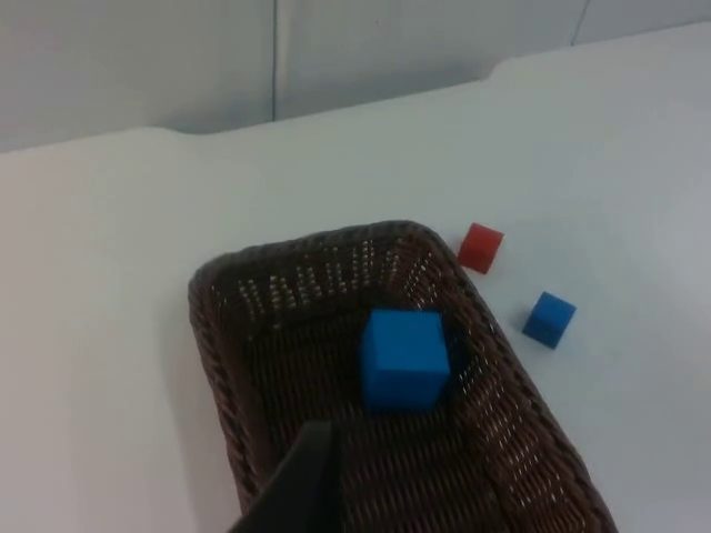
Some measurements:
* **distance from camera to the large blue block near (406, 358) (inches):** 17.5
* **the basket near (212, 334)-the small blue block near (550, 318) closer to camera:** basket
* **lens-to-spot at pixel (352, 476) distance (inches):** 17.6
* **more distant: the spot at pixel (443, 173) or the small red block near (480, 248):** spot at pixel (443, 173)
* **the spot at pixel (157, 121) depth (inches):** 26.8
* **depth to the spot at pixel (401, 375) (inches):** 17.4
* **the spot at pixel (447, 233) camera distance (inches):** 24.6
